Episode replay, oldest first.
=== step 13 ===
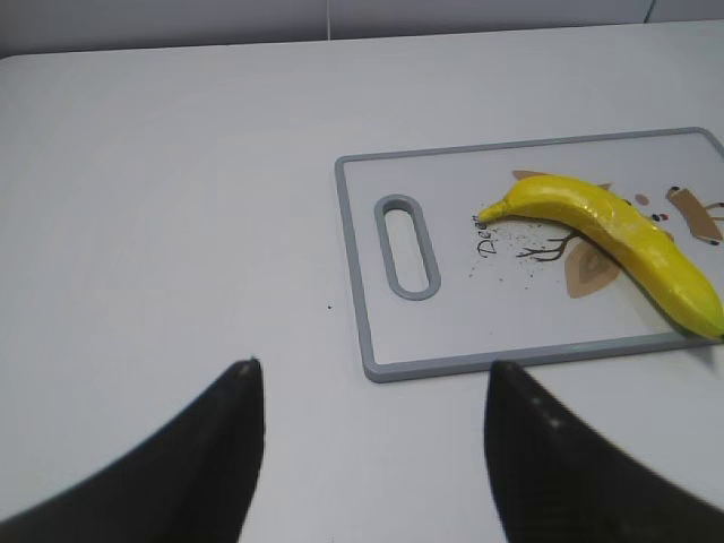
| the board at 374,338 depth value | 15 in |
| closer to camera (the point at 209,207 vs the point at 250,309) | The point at 250,309 |
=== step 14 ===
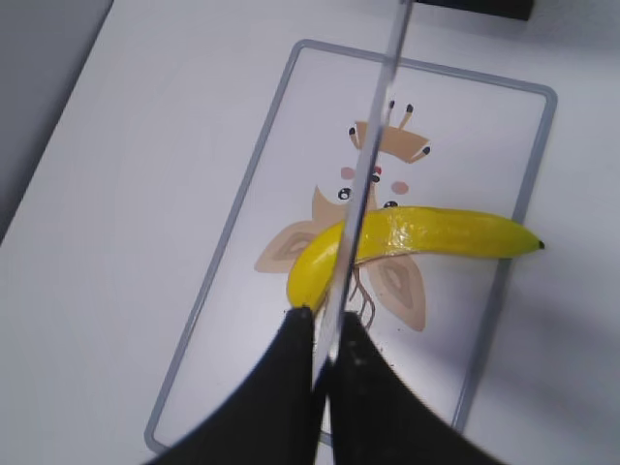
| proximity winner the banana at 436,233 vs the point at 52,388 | The banana at 436,233 |
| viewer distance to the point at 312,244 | 14 in |
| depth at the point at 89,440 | 16 in |
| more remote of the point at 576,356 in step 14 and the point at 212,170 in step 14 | The point at 212,170 in step 14 |
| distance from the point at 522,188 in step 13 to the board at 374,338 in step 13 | 7 in |
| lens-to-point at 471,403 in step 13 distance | 14 in |
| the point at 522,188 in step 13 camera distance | 18 in |
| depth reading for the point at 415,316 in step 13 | 16 in |
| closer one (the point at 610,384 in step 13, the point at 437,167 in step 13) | The point at 610,384 in step 13 |
